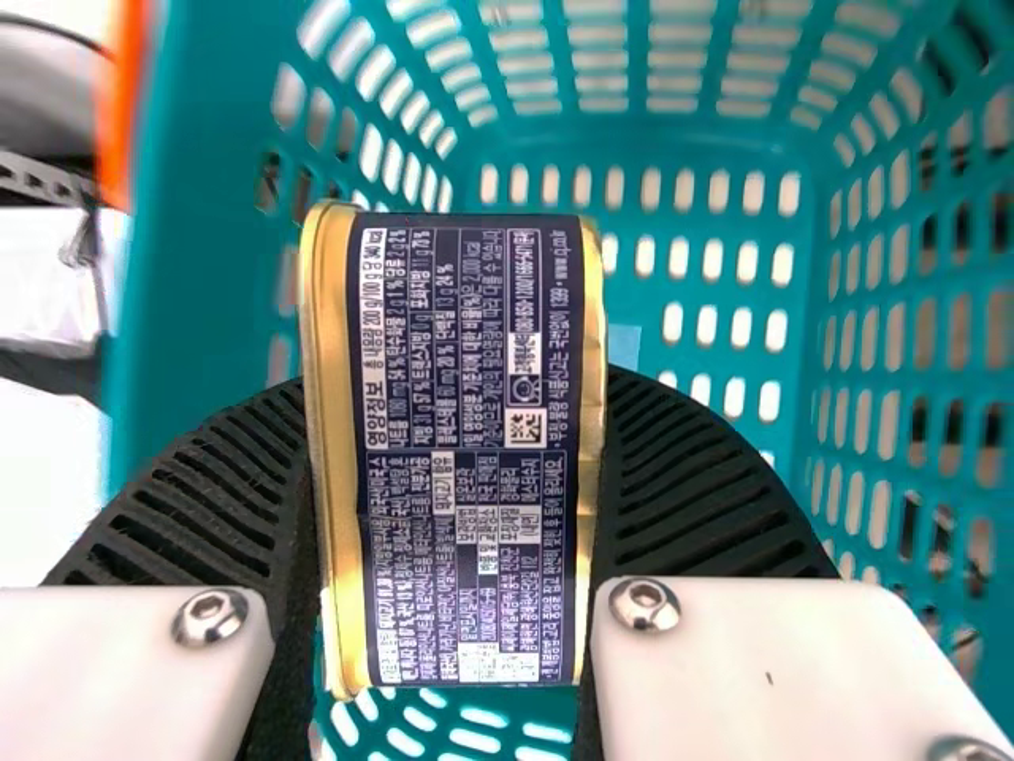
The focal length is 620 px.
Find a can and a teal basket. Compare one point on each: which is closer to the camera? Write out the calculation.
Can: at (452, 328), depth ≈ 10.0 cm
Teal basket: at (789, 167), depth ≈ 32.2 cm
Depths: 10.0 < 32.2
Closer to the camera: can
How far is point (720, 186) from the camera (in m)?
0.33
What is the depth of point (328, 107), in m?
0.24
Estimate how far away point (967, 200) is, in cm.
20.3
